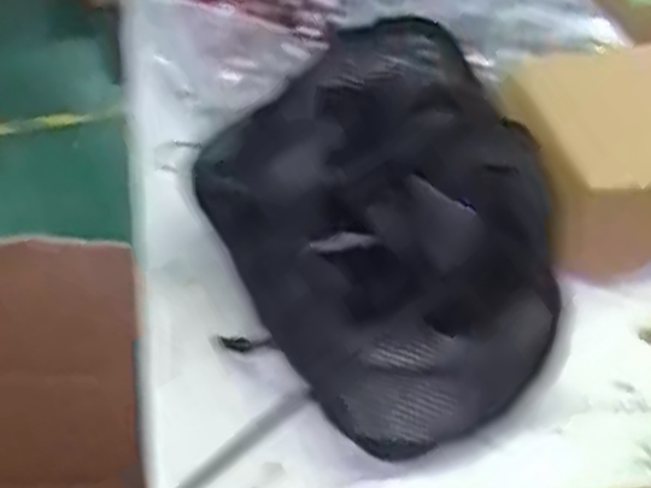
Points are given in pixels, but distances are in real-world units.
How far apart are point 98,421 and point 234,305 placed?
0.277m

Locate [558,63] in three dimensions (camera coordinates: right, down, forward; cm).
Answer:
(15.9, -12.3, 65.2)

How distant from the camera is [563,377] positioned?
0.458 metres

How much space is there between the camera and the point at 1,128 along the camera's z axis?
2.250 m

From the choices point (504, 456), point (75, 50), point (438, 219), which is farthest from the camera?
point (75, 50)

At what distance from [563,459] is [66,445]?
426 millimetres

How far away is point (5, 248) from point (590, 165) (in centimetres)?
41.4

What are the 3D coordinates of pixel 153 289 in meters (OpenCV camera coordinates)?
(-0.092, 0.025, 0.519)

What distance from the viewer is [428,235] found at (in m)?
0.478

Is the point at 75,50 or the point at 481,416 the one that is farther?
the point at 75,50

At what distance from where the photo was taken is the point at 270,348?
1.537 ft

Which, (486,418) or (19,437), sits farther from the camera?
(19,437)

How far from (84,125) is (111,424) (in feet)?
6.036

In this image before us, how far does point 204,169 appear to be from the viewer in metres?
0.555

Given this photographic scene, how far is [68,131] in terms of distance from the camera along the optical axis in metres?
2.416

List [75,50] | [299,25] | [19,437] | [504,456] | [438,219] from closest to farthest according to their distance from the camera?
[504,456] → [438,219] → [19,437] → [299,25] → [75,50]

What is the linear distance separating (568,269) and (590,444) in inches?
4.38

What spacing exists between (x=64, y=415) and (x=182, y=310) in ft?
0.850

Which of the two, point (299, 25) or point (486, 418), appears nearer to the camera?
point (486, 418)

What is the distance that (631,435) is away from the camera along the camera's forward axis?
441 millimetres

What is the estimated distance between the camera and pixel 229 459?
39.4 cm

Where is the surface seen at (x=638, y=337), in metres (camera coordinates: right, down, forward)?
(0.163, 0.049, 0.498)

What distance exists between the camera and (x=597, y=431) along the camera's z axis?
0.443m
